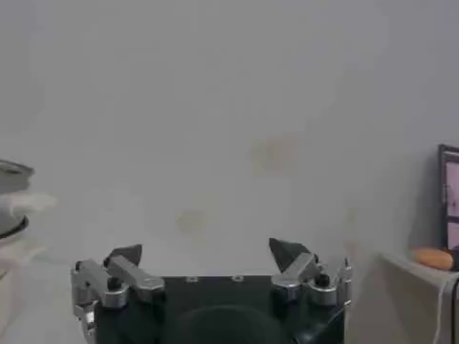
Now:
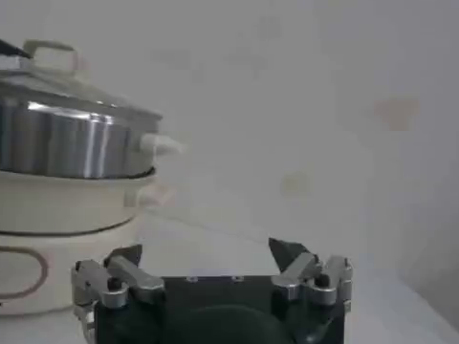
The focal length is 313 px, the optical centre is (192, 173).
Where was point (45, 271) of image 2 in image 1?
out of view
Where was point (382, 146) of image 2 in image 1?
[269, 181]
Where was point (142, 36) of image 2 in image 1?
[41, 82]
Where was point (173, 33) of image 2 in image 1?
[72, 80]
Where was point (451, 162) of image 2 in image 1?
[325, 193]
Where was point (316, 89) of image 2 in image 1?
[208, 132]
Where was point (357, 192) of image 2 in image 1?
[251, 224]
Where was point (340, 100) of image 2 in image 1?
[230, 142]
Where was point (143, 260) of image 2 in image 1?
[34, 314]
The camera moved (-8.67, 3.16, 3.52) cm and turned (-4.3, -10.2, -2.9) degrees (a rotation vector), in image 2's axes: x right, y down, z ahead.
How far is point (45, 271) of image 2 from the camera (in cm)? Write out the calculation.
In image 1: out of view, so can't triangulate
Depth ≈ 29.8 cm
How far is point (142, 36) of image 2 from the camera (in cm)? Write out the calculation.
In image 1: (41, 82)
Lens distortion: small
Without the rotation = (41, 82) rotated by (4.3, 10.2, 2.9) degrees = (107, 57)
Shift in x = 107 − 142 = -35 px
Pixels from centre = 107 − 192 = -85 px
Depth = (focal length × move right − pixels from centre × move ahead) / shift = (313 × (-8.67) − (-85) × 3.52) / (-35) = (-2713.71 − (-299.2)) / (-35) = -2414.51 / (-35) = 69.0 cm
